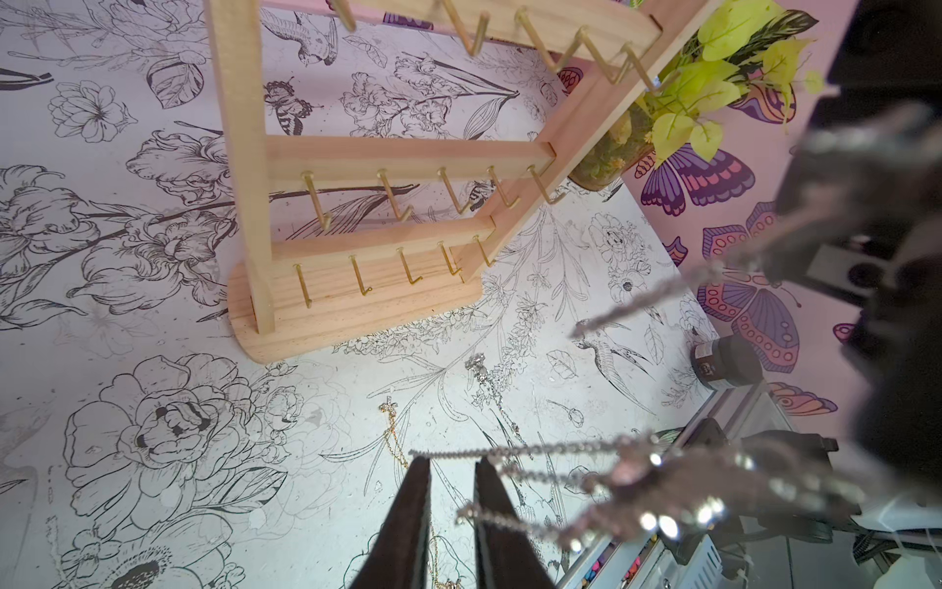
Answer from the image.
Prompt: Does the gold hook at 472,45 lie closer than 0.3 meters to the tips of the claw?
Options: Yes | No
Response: Yes

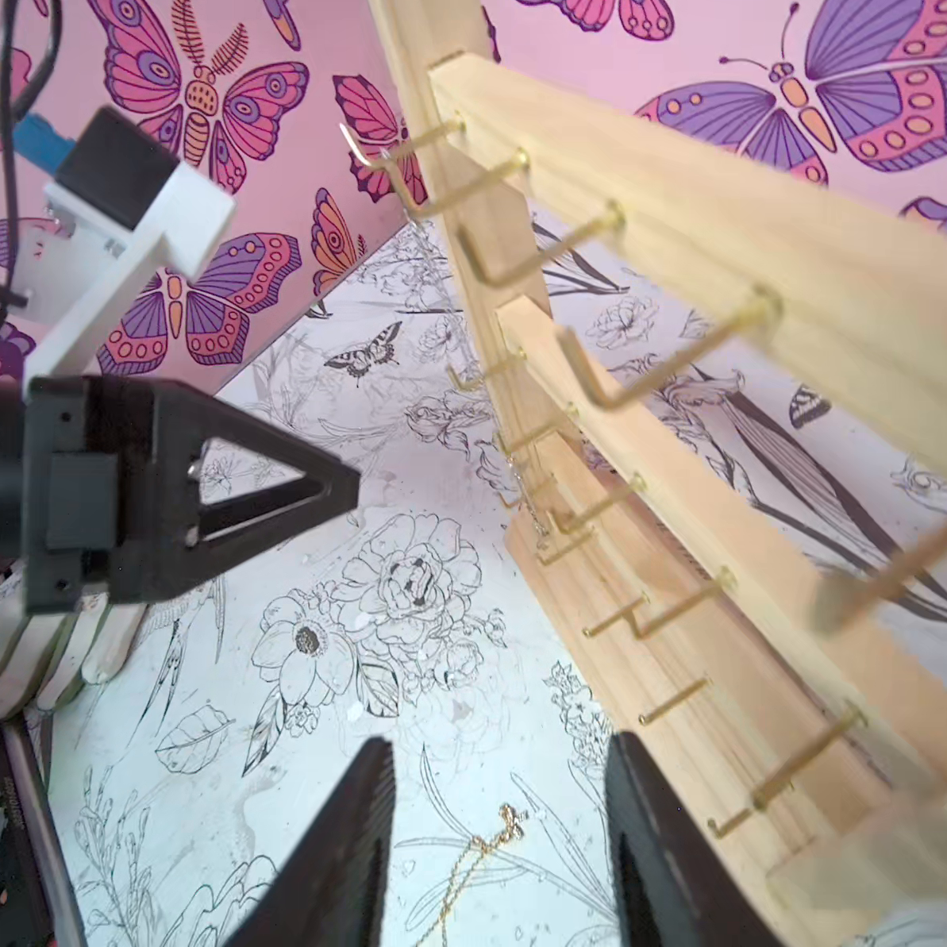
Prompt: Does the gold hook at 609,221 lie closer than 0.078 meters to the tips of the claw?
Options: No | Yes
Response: No

